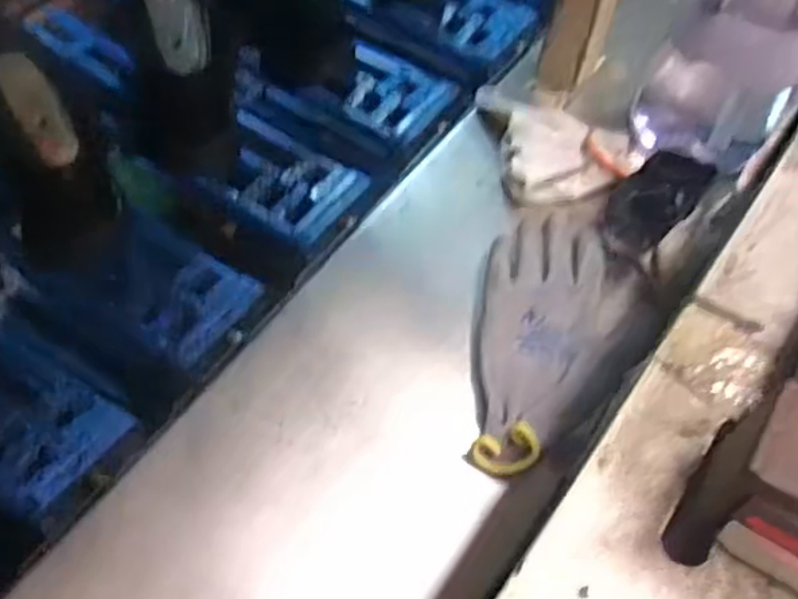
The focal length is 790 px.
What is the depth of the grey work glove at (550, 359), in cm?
53.9
